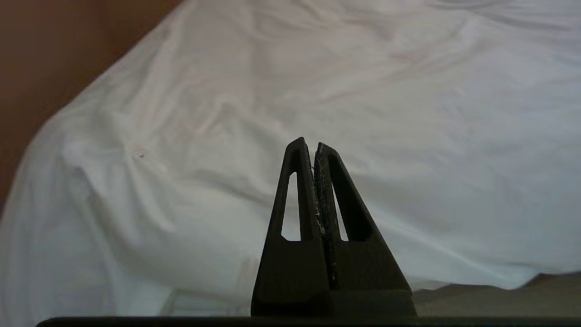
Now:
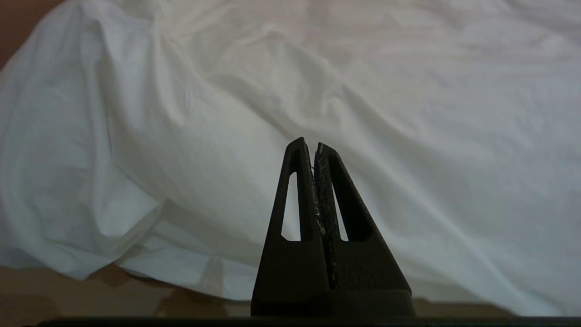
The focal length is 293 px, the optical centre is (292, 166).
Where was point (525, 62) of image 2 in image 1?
[445, 70]
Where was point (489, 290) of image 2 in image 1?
[468, 279]
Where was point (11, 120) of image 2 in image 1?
[28, 265]
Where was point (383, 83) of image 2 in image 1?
[329, 132]
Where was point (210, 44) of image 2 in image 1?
[175, 142]
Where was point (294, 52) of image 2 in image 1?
[248, 126]
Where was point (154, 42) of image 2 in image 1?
[129, 166]
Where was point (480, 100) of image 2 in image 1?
[414, 122]
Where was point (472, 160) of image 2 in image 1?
[419, 178]
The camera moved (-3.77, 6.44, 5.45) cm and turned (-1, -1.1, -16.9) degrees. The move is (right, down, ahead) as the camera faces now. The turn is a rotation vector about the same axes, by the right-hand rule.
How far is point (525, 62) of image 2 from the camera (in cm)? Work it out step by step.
Match in image 1: (445, 70)
Lens distortion: small
Corrected for the turn = (445, 70) rotated by (1, 1.1, 16.9) degrees = (475, 114)
Disparity in y = 114 − 62 = 52 px
Pixels from centre = 114 − 166 = -52 px
Depth = (focal length × move down − pixels from centre × move ahead) / disparity = (293 × 6.44 − (-52) × 5.45) / 52 = (1886.92 − (-283.4)) / 52 = 2170.32 / 52 = 41.7 cm
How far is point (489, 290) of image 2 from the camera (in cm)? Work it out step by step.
Match in image 1: (468, 279)
Lens distortion: small
Corrected for the turn = (468, 279) rotated by (1, 1.1, 16.9) degrees = (434, 321)
Disparity in x = 434 − 489 = -55 px
Pixels from centre = 434 − 292 = 142 px
Depth = (focal length × move right − pixels from centre × move ahead) / disparity = (293 × (-3.77) − 142 × 5.45) / (-55) = (-1104.61 − 773.9) / (-55) = -1878.51 / (-55) = 34.2 cm
